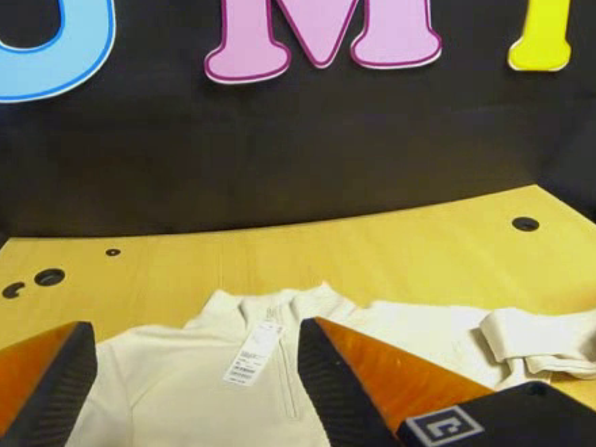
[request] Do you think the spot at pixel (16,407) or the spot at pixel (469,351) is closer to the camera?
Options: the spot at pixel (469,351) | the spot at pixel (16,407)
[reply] the spot at pixel (16,407)
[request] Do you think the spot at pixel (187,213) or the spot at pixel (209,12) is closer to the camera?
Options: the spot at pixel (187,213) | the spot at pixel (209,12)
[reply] the spot at pixel (209,12)
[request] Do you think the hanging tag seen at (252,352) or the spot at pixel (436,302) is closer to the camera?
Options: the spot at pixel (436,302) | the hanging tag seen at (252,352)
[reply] the hanging tag seen at (252,352)
